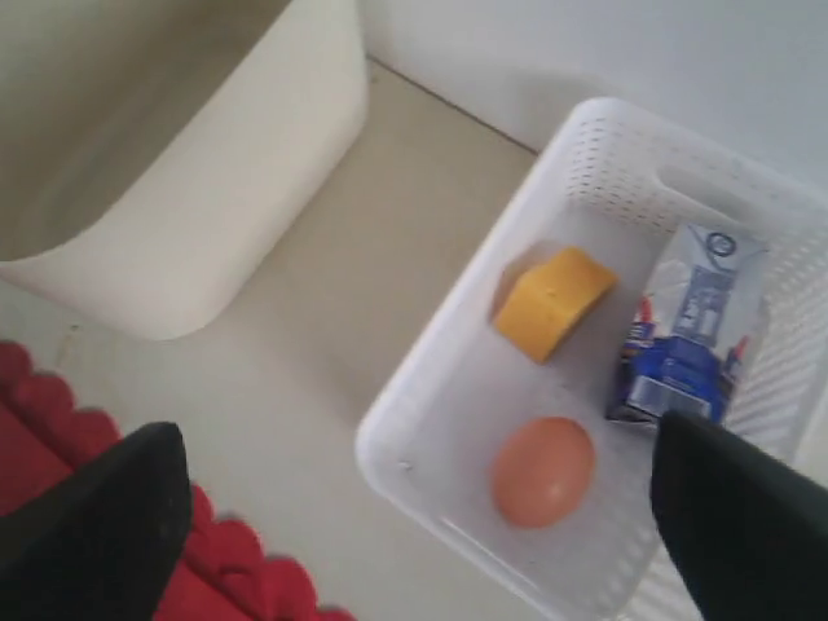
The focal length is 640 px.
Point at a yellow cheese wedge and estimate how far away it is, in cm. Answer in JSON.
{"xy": [550, 298], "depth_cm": 31.3}
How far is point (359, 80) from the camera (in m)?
0.374
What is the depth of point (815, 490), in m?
0.087
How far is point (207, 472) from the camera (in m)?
0.345
